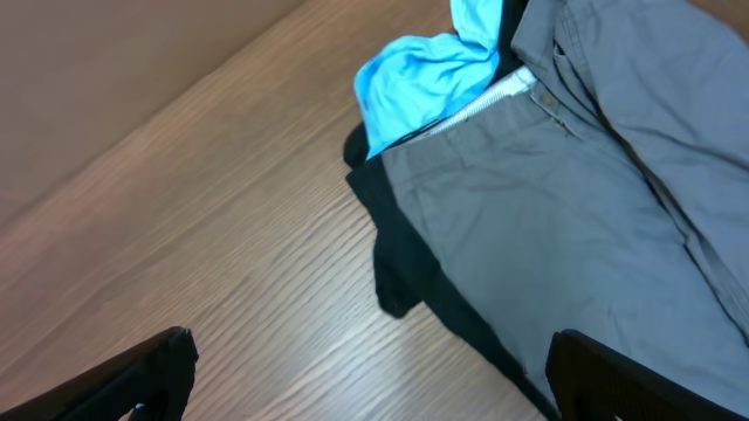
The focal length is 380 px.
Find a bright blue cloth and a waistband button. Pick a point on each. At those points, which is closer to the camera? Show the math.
Bright blue cloth: pixel (421, 76), depth ≈ 43.6 cm
Waistband button: pixel (548, 99), depth ≈ 39.4 cm
Comparison: 39.4 < 43.6
Answer: waistband button
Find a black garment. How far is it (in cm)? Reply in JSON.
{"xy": [404, 257], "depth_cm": 38.1}
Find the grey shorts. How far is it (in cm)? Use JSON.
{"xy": [585, 199], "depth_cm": 36.2}
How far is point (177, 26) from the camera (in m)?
0.434
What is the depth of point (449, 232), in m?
0.365
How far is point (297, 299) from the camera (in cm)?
41.0
